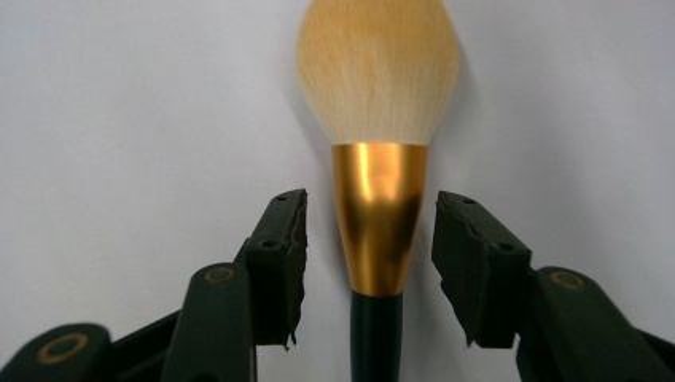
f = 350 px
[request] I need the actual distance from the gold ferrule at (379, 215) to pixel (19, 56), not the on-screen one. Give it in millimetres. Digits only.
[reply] 144
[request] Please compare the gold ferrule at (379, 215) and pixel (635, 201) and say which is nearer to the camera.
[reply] gold ferrule at (379, 215)
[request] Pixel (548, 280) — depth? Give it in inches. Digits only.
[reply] 2.5
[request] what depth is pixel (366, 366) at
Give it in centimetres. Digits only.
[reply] 9.1
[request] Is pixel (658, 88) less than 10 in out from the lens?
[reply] Yep.
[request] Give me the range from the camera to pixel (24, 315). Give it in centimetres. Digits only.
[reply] 12.9
